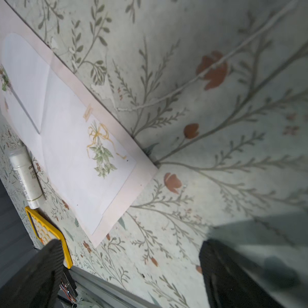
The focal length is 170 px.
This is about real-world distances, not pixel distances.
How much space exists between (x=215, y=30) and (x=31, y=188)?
1.016 ft

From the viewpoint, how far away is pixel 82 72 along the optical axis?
11.2cm

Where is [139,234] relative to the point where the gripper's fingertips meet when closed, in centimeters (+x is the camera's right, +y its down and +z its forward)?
(0.1, 1.3, 4.9)

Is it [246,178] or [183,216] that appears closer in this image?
[246,178]

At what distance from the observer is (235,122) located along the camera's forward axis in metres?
0.072

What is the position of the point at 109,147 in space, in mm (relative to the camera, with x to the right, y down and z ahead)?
(-34, -4, 125)

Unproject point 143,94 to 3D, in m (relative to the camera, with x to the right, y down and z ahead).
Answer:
(-0.006, -0.030, 0.091)

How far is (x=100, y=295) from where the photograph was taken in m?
0.281

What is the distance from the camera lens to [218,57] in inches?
2.63

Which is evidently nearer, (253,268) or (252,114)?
(252,114)

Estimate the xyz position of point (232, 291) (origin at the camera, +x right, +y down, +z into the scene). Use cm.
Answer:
(3.1, 5.1, 7.5)

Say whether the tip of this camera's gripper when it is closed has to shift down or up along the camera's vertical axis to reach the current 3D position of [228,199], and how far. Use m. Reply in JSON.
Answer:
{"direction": "up", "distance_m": 0.029}

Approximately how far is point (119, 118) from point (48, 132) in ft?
0.384

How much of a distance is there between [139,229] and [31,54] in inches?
6.83

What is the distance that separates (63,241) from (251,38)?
0.350 metres

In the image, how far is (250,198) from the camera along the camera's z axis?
0.080m

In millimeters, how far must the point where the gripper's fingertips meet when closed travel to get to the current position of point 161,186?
37

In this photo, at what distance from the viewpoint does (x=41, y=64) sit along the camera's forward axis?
13.9 cm

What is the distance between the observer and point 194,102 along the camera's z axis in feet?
0.256

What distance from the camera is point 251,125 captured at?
0.069 metres

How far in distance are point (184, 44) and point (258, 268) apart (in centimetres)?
10.2

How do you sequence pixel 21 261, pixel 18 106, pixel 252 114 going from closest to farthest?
pixel 252 114 → pixel 18 106 → pixel 21 261

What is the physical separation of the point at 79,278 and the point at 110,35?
1.312ft

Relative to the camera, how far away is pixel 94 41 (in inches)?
3.80

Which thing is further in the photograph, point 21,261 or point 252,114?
point 21,261

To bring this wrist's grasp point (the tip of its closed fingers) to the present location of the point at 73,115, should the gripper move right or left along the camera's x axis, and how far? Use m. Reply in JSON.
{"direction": "left", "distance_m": 0.054}

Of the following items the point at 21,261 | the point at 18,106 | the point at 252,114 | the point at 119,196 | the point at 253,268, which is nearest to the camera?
the point at 252,114
